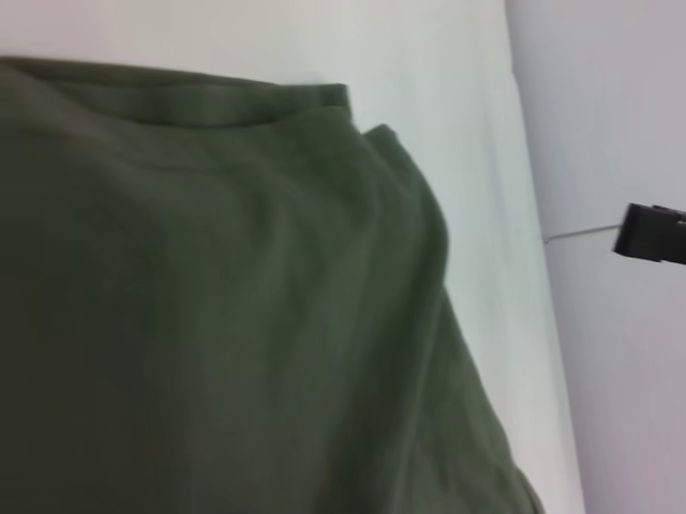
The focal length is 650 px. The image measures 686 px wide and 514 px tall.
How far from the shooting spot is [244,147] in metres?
0.228

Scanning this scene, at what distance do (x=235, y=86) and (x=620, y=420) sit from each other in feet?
2.154

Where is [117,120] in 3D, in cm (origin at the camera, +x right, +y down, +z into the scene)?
(-5.9, -3.8, 17.8)

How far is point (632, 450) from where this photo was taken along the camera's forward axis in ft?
2.385

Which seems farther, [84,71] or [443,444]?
[443,444]

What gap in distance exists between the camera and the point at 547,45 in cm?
77.7

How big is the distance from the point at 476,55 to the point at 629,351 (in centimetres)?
37.3

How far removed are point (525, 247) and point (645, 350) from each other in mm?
194

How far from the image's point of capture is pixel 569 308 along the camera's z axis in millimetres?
763

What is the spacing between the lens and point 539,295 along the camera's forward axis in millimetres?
684

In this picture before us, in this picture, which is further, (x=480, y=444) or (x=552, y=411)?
(x=552, y=411)

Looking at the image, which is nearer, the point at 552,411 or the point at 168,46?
the point at 168,46

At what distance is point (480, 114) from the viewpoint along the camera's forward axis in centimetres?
58.0

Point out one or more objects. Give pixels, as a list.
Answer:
- shirt [214,321]

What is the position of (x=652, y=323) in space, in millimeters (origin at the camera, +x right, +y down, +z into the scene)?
(345, 69, 720)

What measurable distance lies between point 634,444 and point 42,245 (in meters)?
0.731

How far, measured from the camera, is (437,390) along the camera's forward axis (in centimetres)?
26.3

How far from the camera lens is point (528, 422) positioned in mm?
551
